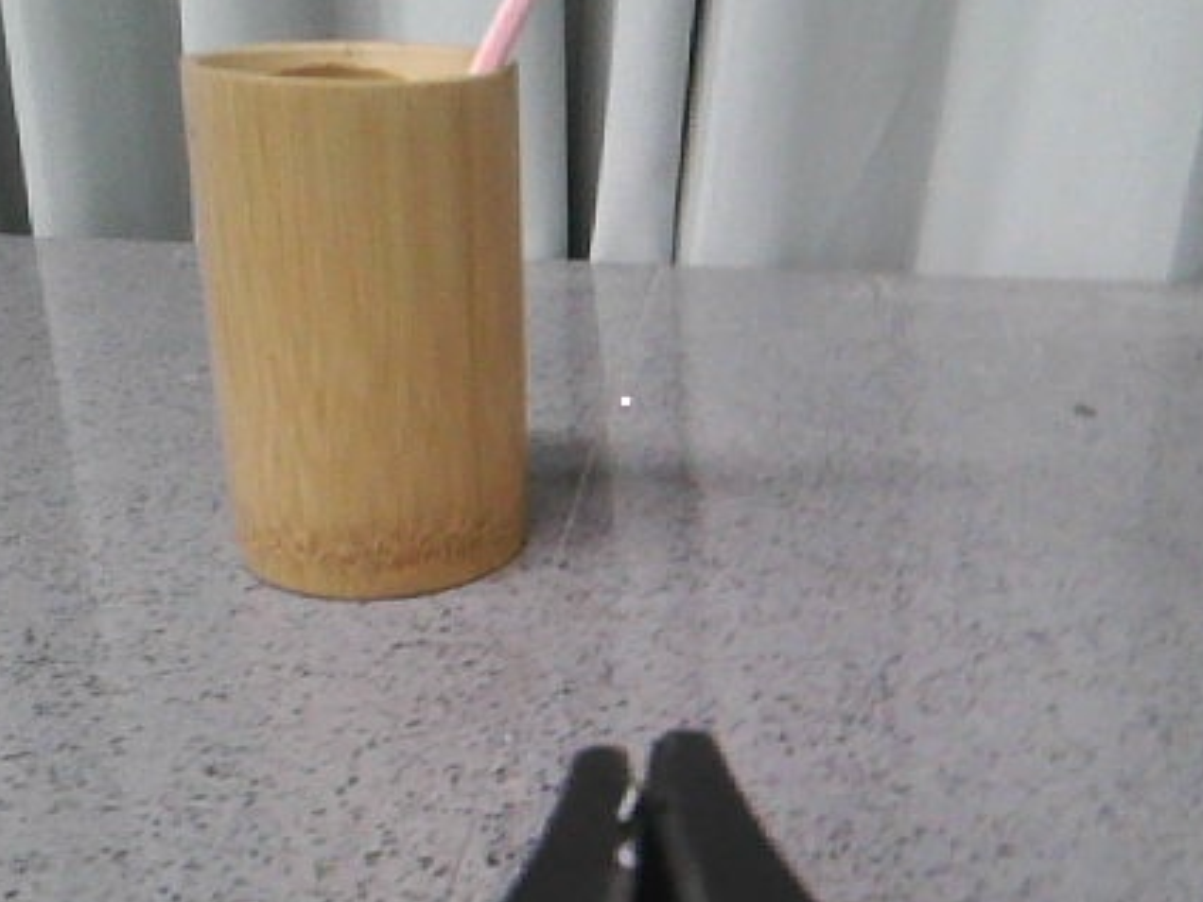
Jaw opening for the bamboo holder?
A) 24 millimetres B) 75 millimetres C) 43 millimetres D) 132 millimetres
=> B
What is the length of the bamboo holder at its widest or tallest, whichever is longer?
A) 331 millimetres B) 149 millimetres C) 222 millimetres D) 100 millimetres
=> B
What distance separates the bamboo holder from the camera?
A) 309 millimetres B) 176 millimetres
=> A
